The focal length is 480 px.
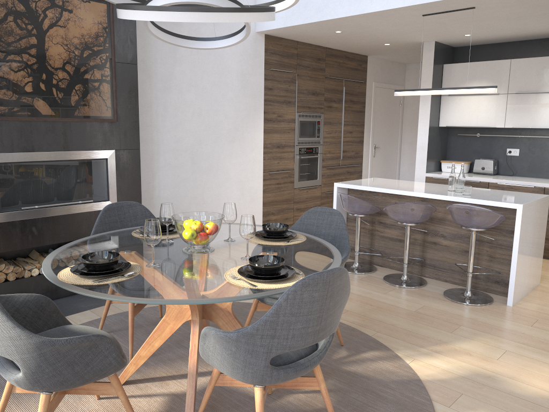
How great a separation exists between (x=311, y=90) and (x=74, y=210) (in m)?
3.65

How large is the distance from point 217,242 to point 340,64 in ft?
15.8

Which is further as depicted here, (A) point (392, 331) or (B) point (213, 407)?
(A) point (392, 331)

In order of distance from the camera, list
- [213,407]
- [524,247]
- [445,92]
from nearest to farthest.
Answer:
[213,407], [524,247], [445,92]

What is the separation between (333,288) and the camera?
6.09 ft

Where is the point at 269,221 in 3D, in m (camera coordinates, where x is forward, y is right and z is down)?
(6.12, -0.07, 0.20)

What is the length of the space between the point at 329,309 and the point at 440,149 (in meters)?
5.11

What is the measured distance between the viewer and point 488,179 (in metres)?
5.66

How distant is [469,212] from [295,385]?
7.68 feet

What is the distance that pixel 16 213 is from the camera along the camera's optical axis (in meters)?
3.58

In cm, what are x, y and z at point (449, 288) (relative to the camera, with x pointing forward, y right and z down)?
(432, 159, 75)

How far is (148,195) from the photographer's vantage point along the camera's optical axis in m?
4.77

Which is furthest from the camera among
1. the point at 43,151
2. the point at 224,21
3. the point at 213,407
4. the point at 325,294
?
the point at 43,151

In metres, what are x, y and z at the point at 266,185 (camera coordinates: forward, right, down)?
(5.99, -0.10, -0.26)

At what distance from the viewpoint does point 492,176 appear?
596 cm

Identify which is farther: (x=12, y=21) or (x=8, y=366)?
(x=12, y=21)

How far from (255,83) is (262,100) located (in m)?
0.23

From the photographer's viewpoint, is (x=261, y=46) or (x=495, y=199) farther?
(x=261, y=46)

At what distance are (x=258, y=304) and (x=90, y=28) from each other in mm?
2574

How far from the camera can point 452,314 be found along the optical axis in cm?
372

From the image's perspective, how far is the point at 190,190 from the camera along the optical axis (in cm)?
514

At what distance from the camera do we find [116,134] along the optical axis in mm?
4090

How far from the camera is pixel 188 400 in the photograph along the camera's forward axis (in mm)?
2252
